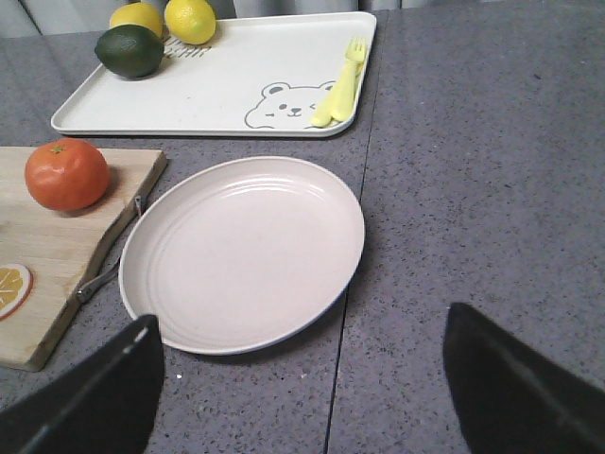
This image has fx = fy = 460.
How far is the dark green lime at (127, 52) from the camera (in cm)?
57.9
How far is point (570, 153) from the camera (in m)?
0.414
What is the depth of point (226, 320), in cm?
35.0
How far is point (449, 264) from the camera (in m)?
0.355
